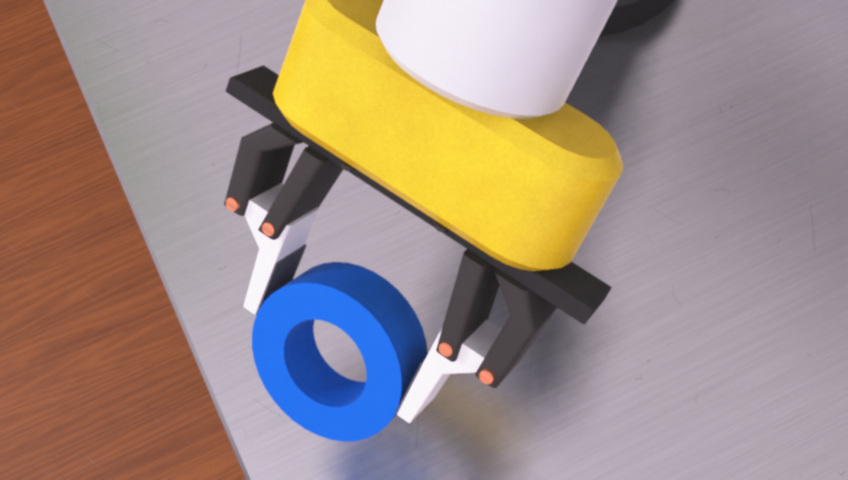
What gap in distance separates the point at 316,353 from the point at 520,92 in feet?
0.463

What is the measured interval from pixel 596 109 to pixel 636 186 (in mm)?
47

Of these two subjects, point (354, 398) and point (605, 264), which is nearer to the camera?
point (354, 398)

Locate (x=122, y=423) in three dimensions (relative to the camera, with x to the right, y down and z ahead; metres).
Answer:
(-0.360, 0.219, 1.311)

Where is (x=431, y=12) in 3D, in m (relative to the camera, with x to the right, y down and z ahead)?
(0.002, -0.058, 0.281)

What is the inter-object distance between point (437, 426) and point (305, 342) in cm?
14.6

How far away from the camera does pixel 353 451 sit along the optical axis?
0.506m

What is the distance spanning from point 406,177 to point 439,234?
0.759 ft

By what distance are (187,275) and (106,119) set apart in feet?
0.322

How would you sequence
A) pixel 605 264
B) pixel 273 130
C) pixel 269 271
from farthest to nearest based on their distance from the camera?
pixel 605 264
pixel 269 271
pixel 273 130

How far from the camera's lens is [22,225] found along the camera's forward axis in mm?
1401

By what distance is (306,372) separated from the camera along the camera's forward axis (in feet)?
1.241

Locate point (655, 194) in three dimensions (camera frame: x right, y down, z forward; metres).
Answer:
(0.116, -0.023, 0.549)

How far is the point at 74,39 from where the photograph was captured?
1.917 feet

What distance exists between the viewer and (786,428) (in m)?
0.507

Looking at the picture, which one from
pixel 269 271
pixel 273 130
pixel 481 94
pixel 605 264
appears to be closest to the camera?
pixel 481 94

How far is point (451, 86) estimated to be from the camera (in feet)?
0.936

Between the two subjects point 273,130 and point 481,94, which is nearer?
point 481,94

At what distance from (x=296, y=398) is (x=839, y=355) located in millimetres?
280

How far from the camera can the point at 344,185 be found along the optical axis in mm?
553

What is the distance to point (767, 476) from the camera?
1.640 feet

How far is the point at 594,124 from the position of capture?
314mm
